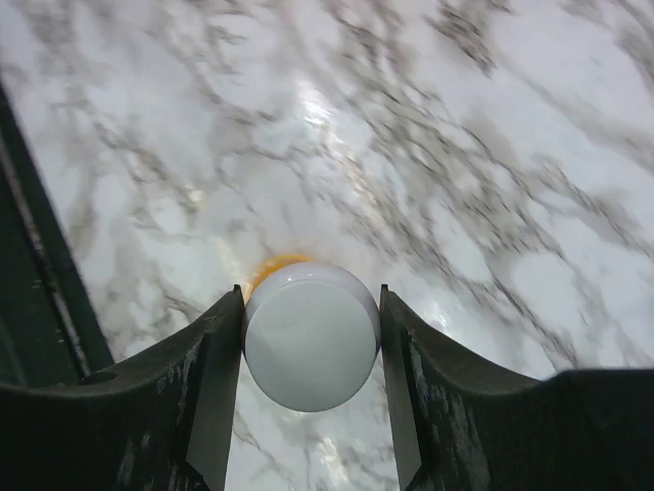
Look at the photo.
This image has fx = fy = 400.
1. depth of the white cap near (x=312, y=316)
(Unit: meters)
0.12
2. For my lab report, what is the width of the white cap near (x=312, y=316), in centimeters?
4
